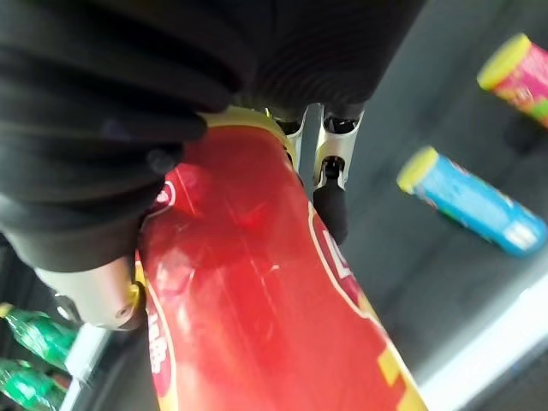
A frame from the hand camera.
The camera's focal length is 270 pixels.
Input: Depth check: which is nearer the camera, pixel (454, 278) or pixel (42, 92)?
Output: In this photo, of pixel (454, 278) and pixel (42, 92), the one closer to the camera is pixel (42, 92).
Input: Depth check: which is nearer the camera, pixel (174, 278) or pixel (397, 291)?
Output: In this photo, of pixel (174, 278) and pixel (397, 291), the one closer to the camera is pixel (174, 278).
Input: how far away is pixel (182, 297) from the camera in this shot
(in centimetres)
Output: In camera coordinates, pixel (182, 297) has a depth of 8 centimeters.
